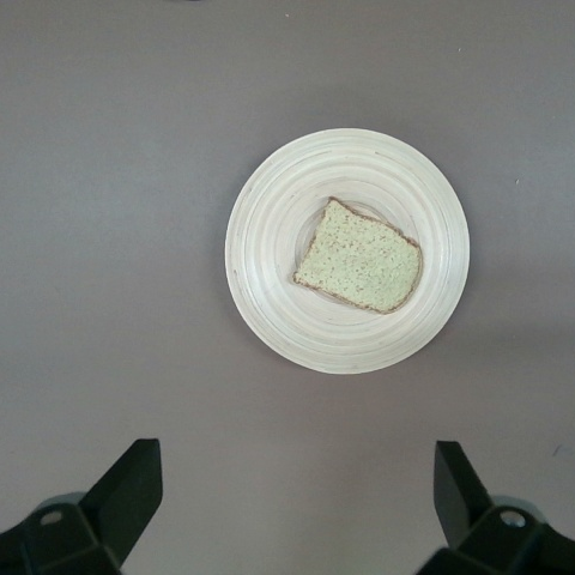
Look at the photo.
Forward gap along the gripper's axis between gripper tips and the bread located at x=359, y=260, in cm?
43.0 cm from the fingertips.
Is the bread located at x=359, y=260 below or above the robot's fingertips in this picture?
The bread located at x=359, y=260 appears above the robot's fingertips in the picture.
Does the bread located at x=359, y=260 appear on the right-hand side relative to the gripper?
yes
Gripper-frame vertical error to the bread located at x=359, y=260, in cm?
It's 6.5 cm up in the gripper's frame.
